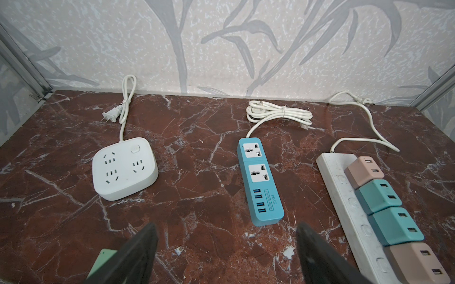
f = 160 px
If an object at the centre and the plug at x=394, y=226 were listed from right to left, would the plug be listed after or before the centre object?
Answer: before
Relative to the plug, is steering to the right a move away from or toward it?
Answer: toward
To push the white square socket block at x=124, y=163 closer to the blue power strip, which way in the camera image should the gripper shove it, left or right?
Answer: right
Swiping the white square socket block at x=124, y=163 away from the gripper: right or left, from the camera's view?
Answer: left
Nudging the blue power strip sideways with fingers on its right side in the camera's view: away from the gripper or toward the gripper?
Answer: toward the gripper
